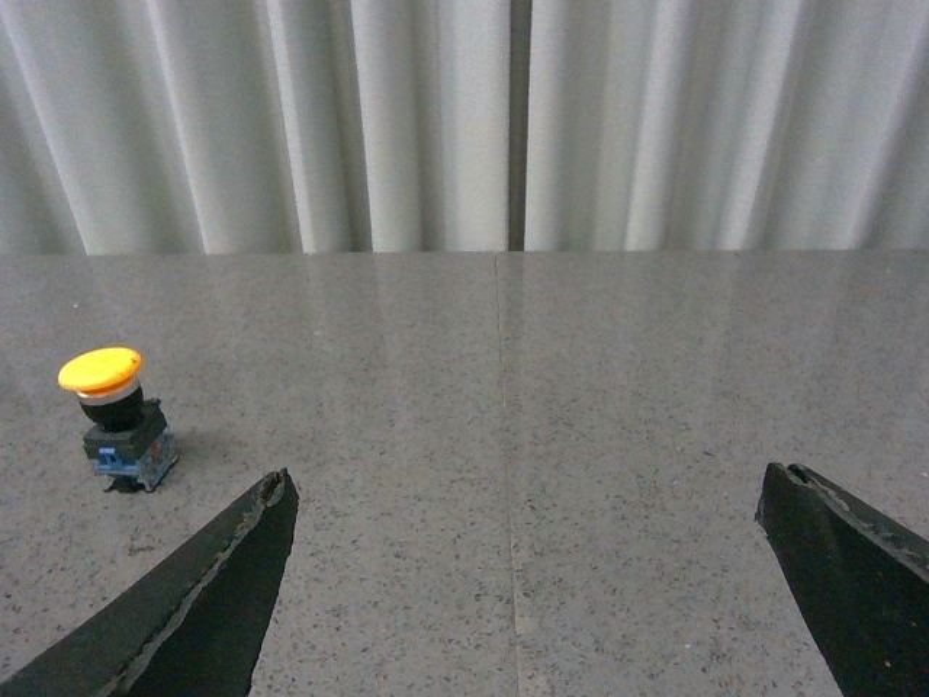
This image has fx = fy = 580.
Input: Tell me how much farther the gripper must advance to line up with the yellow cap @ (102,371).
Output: 17.4 cm.
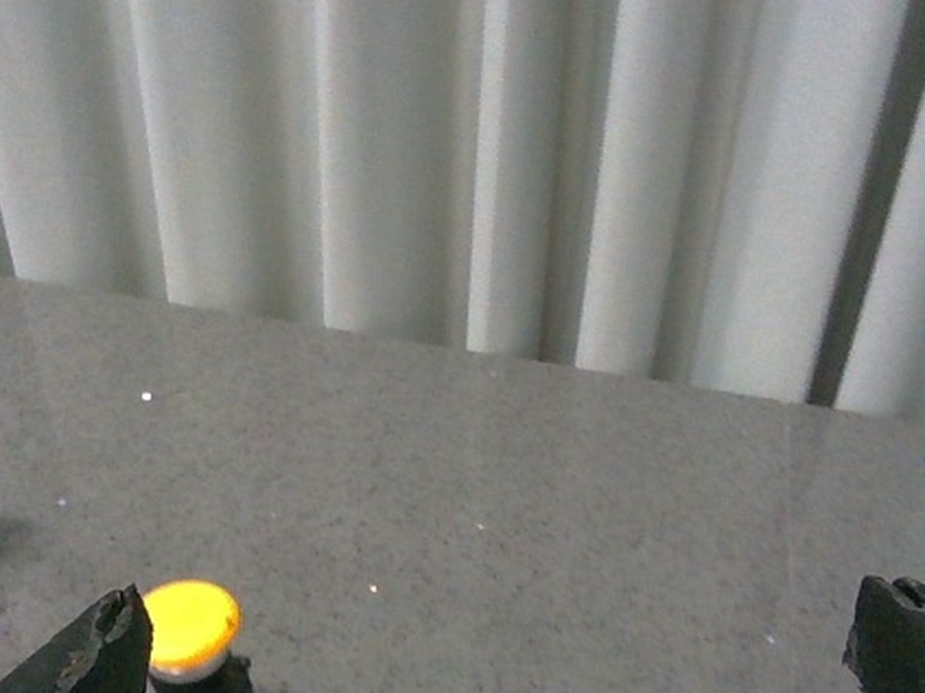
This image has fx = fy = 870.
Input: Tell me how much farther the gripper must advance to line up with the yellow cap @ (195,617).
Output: 14.5 cm.
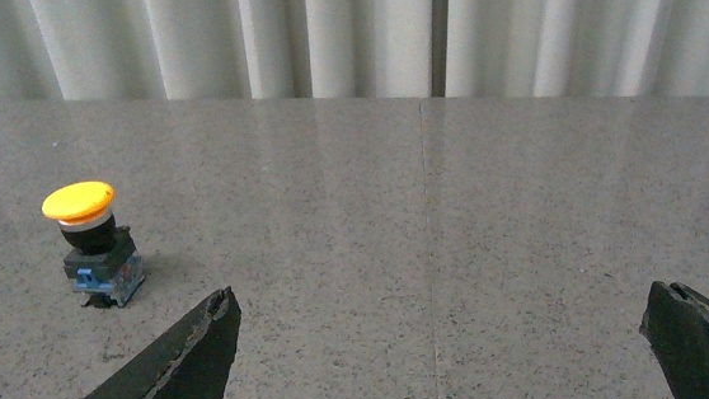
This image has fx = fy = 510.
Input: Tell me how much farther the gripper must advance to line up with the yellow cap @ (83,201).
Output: 17.6 cm.
